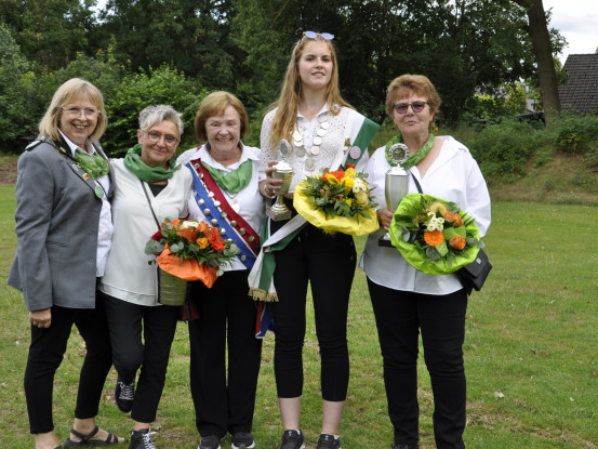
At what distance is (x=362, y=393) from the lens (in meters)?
5.16

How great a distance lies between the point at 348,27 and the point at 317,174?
24.3m

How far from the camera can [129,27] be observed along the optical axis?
134ft

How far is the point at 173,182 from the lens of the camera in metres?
3.85

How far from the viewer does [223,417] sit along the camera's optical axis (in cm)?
414

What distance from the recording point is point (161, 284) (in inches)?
145

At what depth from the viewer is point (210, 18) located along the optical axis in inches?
1575

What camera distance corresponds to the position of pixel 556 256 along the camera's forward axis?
11233mm

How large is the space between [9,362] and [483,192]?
4.31 m

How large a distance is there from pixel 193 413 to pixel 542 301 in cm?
525

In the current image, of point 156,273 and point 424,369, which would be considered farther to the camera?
point 424,369

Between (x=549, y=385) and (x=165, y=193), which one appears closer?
(x=165, y=193)

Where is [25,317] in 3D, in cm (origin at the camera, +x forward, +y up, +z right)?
(718, -102, -301)

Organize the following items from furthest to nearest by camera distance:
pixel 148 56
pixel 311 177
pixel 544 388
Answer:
1. pixel 148 56
2. pixel 544 388
3. pixel 311 177

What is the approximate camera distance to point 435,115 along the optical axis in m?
3.88

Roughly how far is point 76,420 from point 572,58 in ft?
144

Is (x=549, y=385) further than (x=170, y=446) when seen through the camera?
Yes

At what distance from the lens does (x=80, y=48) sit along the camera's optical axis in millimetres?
41914

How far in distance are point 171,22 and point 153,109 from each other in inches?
1465

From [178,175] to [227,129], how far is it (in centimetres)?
40

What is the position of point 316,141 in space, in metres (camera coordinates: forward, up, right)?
(3.84, 0.49, 0.10)

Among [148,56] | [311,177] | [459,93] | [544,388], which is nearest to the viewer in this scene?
[311,177]

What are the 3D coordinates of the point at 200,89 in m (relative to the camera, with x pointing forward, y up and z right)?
(31.56, 6.49, -4.73)
